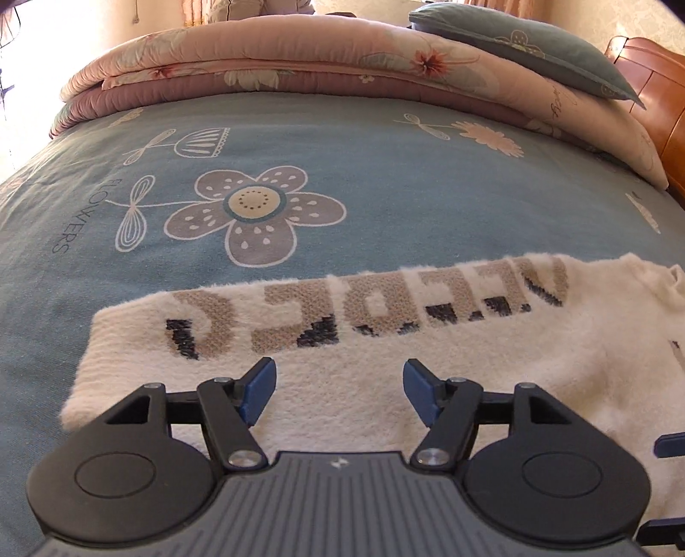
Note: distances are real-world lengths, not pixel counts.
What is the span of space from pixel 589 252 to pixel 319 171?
13.44 inches

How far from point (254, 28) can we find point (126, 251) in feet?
1.909

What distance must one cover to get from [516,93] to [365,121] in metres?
0.390

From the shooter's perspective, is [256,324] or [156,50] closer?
[256,324]

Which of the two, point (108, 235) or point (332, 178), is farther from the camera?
point (332, 178)

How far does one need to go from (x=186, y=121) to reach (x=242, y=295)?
445 mm

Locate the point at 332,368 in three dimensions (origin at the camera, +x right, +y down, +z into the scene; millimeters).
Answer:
(-4, 45, 176)

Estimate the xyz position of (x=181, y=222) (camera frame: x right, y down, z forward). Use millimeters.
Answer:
(-151, -64, 275)

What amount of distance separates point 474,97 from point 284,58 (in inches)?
16.99

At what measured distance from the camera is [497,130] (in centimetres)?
55.4

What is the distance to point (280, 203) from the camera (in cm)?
29.9

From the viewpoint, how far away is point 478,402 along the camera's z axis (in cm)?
7.9

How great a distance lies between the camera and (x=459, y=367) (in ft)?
0.583

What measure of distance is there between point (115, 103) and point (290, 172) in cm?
66.9

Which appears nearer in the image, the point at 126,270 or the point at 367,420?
the point at 367,420

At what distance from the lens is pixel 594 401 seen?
0.528 ft

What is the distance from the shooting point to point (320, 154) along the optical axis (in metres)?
0.376

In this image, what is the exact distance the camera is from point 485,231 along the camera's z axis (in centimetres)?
29.2

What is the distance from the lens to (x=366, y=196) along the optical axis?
1.040ft

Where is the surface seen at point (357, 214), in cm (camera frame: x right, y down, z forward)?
(1.7, -7.1, 29.6)

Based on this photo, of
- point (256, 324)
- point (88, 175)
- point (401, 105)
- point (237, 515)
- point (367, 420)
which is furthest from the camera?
point (401, 105)

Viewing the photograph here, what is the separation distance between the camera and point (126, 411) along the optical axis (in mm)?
72

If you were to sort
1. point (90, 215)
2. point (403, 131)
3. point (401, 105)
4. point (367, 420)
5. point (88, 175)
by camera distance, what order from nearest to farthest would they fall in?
point (367, 420) < point (90, 215) < point (88, 175) < point (403, 131) < point (401, 105)
